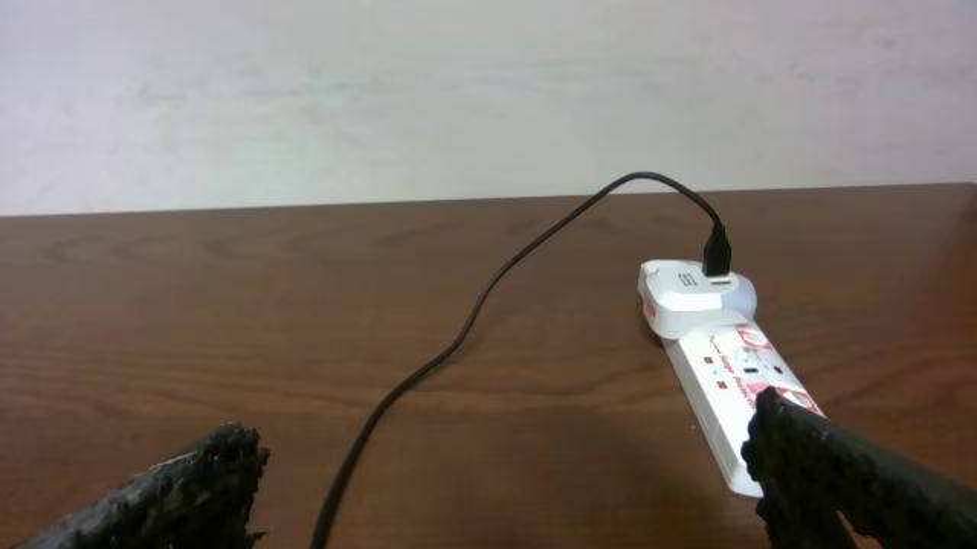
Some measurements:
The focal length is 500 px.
you're the gripper. is the white adapter at (699, 310) less than 370mm from your fingertips?
Options: Yes | No
Answer: Yes
